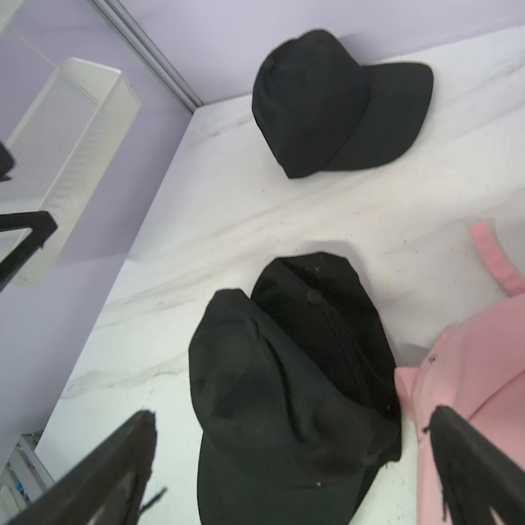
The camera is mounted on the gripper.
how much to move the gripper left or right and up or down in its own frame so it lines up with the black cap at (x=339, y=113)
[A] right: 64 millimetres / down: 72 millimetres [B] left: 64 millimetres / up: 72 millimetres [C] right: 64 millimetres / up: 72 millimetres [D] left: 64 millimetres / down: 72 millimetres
C

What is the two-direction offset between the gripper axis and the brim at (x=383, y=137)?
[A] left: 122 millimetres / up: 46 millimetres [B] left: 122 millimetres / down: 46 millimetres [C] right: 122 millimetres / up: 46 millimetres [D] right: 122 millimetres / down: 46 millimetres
C

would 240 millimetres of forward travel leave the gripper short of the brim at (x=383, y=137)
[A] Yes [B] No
A

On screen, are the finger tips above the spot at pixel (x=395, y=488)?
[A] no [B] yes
B

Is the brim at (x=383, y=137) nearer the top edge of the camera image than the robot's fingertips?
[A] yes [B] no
A

